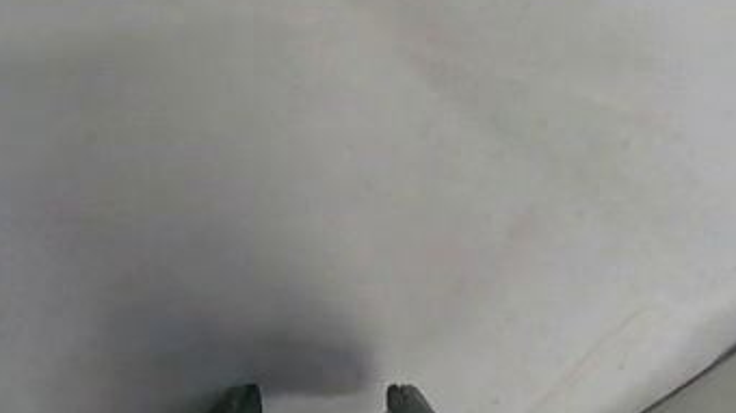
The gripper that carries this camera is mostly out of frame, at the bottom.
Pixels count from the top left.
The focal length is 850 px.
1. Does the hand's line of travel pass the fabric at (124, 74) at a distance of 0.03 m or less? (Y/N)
N
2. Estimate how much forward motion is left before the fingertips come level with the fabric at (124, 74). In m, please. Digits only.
0.010
